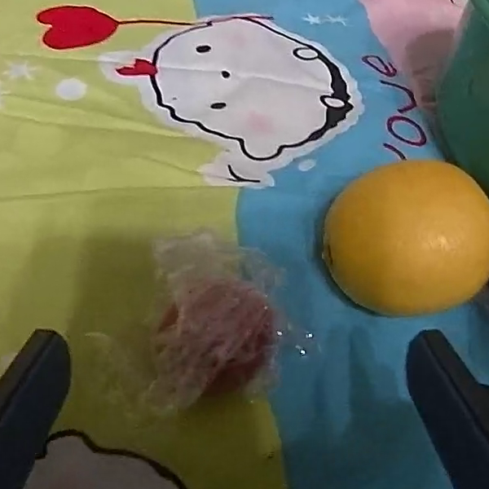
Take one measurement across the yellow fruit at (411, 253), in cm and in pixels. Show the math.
Real size: about 4.8 cm
Opposite edges: (405, 161), (416, 313)
Size in the image = sqrt((416 - 405)^2 + (313 - 161)^2) = 152 px
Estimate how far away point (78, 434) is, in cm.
11.4
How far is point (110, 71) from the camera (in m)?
0.21
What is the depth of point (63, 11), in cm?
22.9
